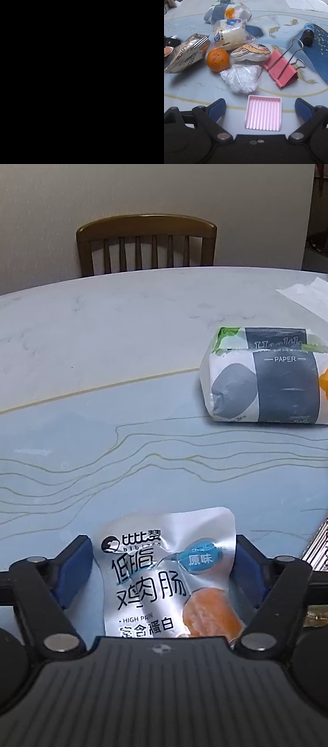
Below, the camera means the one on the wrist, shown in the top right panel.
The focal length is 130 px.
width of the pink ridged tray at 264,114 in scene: 44 millimetres
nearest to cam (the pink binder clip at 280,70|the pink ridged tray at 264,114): The pink ridged tray
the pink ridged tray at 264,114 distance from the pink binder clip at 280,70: 65 millimetres
